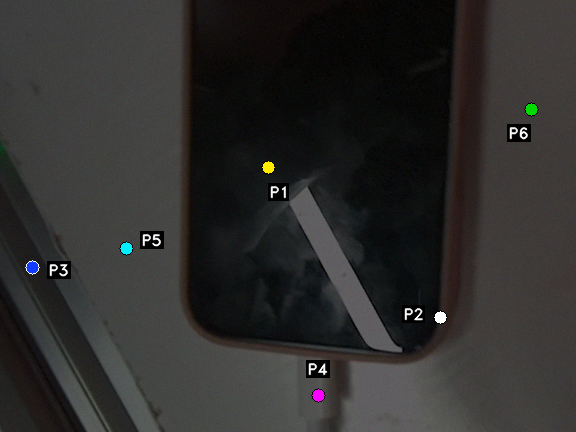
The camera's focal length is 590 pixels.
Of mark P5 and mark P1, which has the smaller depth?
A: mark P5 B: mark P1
B

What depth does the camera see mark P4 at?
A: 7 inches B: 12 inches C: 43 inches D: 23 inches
A

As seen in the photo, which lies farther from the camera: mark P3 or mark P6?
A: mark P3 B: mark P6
A

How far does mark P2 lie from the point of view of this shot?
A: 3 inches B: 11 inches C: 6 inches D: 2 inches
C

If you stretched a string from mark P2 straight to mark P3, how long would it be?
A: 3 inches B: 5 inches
B

